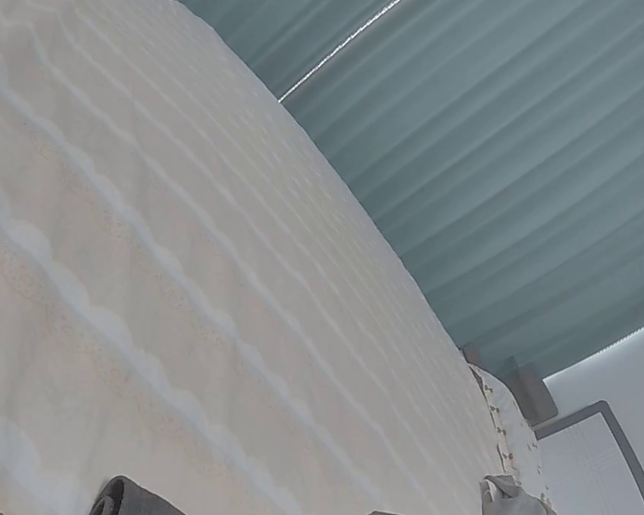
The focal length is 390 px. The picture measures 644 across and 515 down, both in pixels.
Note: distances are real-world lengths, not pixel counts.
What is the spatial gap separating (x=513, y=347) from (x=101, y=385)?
6.551 feet

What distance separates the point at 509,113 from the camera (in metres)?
1.464

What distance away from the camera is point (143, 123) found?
0.311m

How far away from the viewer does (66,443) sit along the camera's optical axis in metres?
0.108

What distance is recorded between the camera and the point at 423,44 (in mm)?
1397

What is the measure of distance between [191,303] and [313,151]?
0.901 m

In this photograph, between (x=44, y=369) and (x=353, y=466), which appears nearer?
(x=44, y=369)

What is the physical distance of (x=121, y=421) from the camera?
135mm

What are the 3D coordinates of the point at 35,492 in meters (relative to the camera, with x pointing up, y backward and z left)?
(-0.076, -0.087, 0.089)

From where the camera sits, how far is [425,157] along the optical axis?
5.072ft

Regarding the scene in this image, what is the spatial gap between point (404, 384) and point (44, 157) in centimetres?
51.0

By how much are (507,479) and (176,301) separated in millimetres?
913

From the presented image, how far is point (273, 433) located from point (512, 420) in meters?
1.314

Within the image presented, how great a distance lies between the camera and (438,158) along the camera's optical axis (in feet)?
5.061

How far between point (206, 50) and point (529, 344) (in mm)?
1786

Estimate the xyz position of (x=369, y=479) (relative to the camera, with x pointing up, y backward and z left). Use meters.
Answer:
(-0.179, -0.302, -0.049)

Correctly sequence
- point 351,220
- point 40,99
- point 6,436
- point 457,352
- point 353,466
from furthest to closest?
point 457,352
point 351,220
point 353,466
point 40,99
point 6,436

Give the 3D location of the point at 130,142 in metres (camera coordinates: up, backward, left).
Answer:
(0.093, -0.272, 0.138)

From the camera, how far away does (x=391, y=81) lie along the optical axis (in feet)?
4.765

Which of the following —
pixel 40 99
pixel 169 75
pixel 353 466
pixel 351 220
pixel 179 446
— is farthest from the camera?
pixel 351 220

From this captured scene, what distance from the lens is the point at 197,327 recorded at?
0.709ft

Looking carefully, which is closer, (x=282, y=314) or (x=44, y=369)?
(x=44, y=369)
